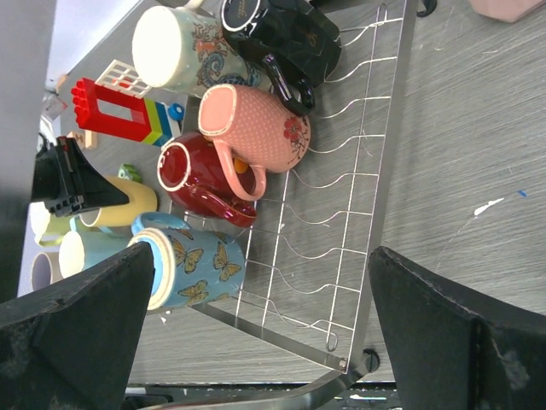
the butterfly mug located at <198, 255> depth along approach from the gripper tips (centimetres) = 12.9
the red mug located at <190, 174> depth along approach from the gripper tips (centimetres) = 20.3
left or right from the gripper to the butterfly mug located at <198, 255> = left
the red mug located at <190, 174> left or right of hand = left
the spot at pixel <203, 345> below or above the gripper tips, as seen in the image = below
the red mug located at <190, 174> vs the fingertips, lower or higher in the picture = higher
